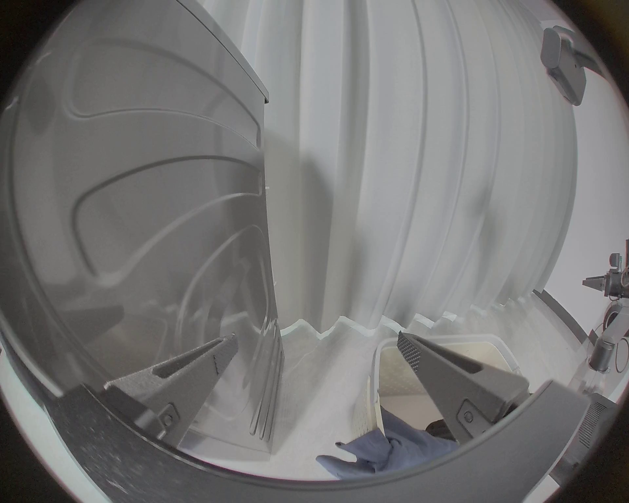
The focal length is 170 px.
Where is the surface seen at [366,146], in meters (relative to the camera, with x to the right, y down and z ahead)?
(0.166, -0.336, 0.483)

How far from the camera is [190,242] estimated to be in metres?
0.123

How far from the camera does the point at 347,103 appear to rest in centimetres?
35.7

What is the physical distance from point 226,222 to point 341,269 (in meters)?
0.469

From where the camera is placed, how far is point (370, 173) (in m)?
0.512

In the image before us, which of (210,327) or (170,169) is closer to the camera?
(170,169)

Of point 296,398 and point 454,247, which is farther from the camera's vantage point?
point 454,247

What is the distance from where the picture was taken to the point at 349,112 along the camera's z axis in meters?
0.375

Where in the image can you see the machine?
(130,215)

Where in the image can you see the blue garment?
(387, 449)

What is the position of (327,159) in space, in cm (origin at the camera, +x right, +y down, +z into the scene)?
(3.6, -25.0, 43.1)

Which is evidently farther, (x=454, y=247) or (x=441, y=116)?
(x=454, y=247)

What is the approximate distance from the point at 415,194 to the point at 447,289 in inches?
20.07

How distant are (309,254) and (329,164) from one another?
0.995 feet

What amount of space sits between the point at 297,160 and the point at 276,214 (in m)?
0.179

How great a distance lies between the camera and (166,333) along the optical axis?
89 millimetres

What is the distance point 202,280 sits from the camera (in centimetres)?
14.0

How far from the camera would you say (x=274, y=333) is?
440 millimetres

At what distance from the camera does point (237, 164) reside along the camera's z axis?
0.198 metres
